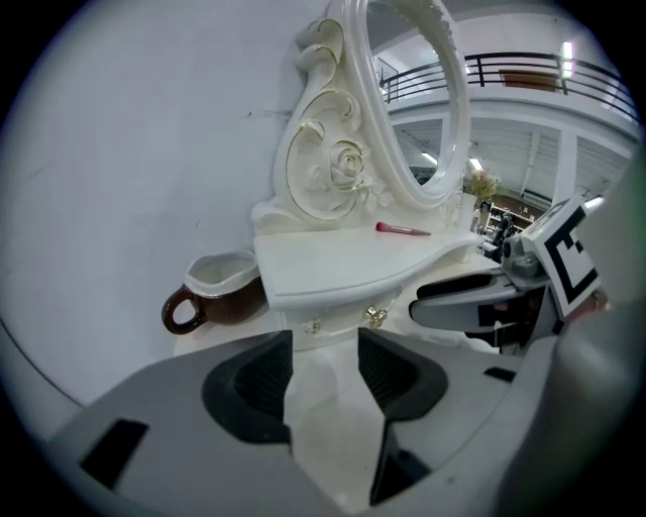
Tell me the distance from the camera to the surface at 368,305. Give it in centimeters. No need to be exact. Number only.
15

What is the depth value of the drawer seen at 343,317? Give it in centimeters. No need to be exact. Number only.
14

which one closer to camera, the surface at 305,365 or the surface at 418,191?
surface at 305,365

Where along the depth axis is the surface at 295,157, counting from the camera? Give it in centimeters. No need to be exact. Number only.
16

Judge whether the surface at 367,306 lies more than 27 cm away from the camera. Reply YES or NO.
NO.

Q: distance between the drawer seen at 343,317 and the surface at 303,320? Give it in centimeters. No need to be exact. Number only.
4

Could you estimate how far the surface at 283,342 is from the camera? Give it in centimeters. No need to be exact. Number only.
8

